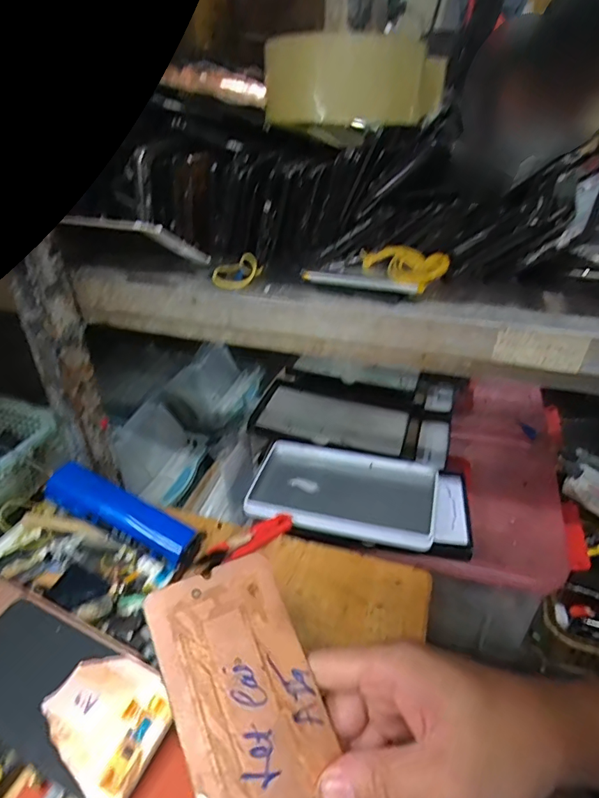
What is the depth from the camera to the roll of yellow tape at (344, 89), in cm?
35.3
